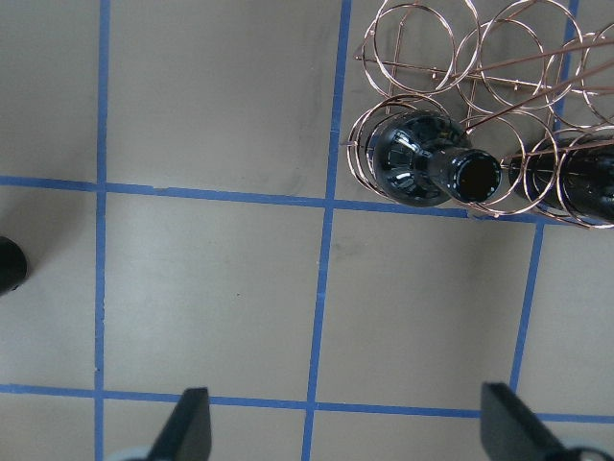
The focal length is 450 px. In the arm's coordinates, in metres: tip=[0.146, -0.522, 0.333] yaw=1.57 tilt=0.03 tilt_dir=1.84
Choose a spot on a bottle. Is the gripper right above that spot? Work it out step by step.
Bottle: at (425, 162)
Going straight down, the gripper lands at: (311, 252)
Offset right in the image ≈ 0.069 m
Offset up in the image ≈ 0.087 m
Image right, in the arm's axes = (cos(yaw), sin(yaw)) = (cos(1.57), sin(1.57)) = (0.001, 1.000)
Image up, in the arm's axes = (-sin(yaw), cos(yaw)) = (-1.000, 0.001)
Move = offset right × image right + offset up × image up = 0.069 × (0.001, 1.000) + 0.087 × (-1.000, 0.001) = (-0.087, 0.069) m
Goal = tip + move = (0.146, -0.522) + (-0.087, 0.069) = (0.059, -0.453) m
Distance to move = √((-0.087)² + 0.069²) = 0.111 m
Lined up (within 0.02 m)? 0.111 ≥ 0.02, so no
